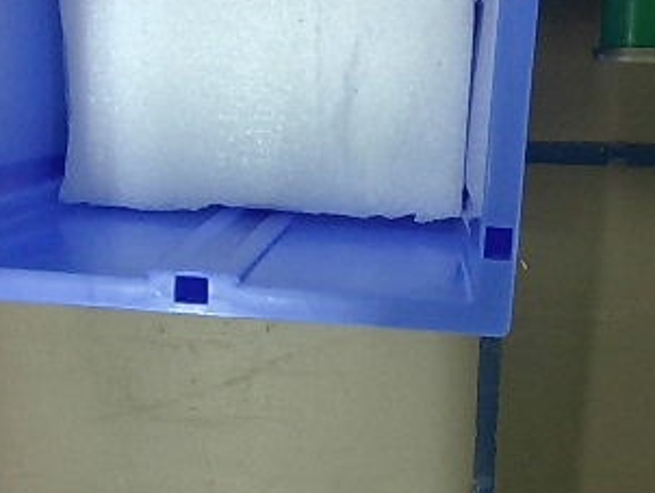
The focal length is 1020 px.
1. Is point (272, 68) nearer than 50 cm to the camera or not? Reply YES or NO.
YES
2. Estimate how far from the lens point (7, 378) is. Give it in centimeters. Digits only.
50.2
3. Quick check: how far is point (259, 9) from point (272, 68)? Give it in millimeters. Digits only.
23
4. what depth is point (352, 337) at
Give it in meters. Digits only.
0.477
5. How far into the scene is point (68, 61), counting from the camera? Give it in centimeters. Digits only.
42.1
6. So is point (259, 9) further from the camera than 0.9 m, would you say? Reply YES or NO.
NO
